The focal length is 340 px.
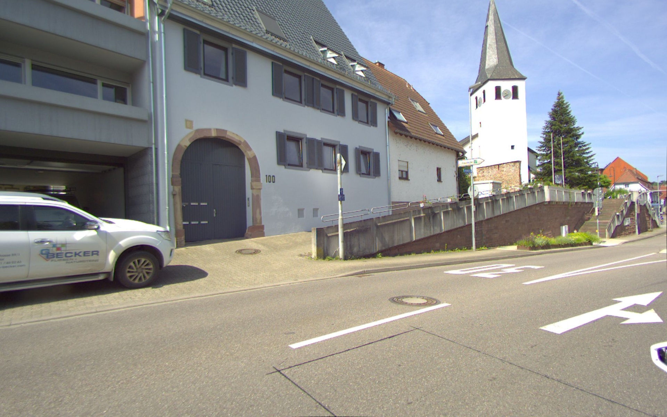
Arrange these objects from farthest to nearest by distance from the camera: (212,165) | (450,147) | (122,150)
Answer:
1. (450,147)
2. (212,165)
3. (122,150)

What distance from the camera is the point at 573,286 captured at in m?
7.14

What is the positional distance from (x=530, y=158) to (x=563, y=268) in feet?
191

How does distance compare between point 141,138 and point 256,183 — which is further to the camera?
point 256,183

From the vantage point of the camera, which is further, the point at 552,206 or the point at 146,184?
the point at 552,206

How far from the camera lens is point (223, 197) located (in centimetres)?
1324

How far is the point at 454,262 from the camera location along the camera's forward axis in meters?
11.8

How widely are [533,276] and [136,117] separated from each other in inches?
472

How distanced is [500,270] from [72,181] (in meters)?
21.6

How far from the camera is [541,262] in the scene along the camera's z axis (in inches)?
469

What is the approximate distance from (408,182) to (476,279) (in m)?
15.0

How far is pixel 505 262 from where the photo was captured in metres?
11.8

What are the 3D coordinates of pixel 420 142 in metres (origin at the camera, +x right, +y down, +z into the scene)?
(5.91, -4.57, 23.88)

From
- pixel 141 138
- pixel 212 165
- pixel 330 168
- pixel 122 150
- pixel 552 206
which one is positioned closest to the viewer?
pixel 141 138

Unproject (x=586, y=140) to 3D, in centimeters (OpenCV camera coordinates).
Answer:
(3615, -976, 4934)

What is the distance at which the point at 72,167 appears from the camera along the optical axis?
1306cm

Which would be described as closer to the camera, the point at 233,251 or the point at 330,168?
the point at 233,251

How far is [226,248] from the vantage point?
11.3m

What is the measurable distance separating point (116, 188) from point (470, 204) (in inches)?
636

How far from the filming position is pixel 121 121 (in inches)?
406

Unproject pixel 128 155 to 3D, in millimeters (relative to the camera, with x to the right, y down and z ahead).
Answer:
(-7417, -1909, 12212)

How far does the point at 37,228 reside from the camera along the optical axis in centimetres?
586

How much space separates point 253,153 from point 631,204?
166 feet
